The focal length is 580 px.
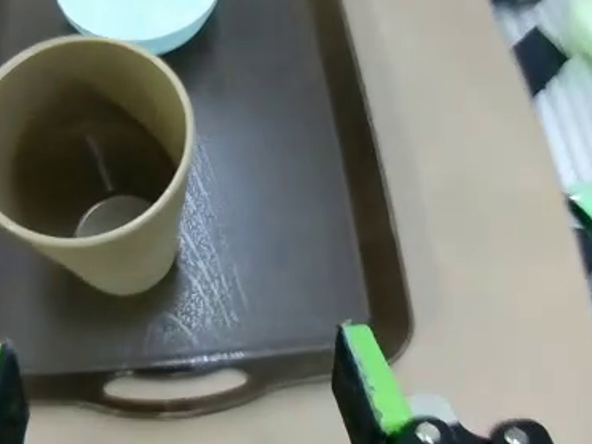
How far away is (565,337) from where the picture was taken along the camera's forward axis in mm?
384

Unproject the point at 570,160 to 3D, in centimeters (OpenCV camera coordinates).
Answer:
(31.4, -6.4, 60.9)

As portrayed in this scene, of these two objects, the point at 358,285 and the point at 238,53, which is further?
the point at 238,53

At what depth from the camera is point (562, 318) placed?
38.8 centimetres

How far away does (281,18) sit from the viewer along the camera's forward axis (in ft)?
1.407

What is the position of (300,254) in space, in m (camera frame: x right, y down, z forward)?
(0.003, 0.021, 0.368)

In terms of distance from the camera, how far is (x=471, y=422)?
35.3 cm

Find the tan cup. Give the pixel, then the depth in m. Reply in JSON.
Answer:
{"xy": [85, 173], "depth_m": 0.310}

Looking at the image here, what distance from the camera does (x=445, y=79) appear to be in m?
0.440

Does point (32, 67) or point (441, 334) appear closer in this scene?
point (32, 67)

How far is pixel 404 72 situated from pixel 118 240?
0.309 metres

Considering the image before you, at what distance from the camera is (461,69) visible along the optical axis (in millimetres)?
445

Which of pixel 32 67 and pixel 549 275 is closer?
pixel 32 67

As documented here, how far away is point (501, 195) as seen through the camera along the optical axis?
413mm

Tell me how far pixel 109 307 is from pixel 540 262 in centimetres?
29.9

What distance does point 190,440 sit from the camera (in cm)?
31.9

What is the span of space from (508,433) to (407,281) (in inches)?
9.62

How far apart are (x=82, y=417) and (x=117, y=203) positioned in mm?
134
